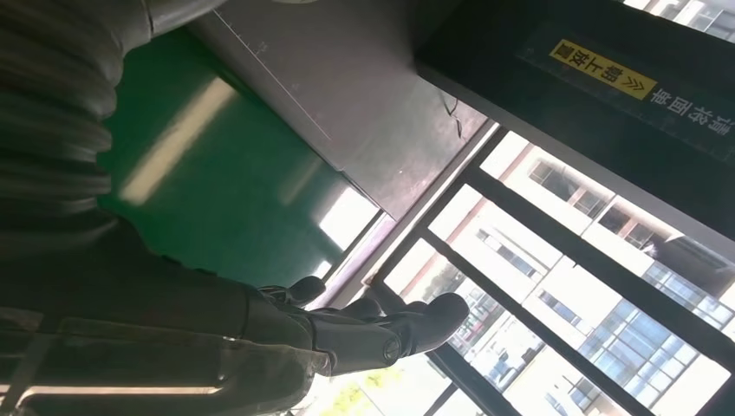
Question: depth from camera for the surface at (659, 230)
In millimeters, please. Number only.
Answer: 2037

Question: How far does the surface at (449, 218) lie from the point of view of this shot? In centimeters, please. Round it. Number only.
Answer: 211

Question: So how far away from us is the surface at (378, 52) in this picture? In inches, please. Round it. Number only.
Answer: 13

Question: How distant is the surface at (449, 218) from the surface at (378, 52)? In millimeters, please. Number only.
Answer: 1854

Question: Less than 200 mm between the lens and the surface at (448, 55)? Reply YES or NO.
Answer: NO

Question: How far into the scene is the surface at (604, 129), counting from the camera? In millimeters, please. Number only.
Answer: 293

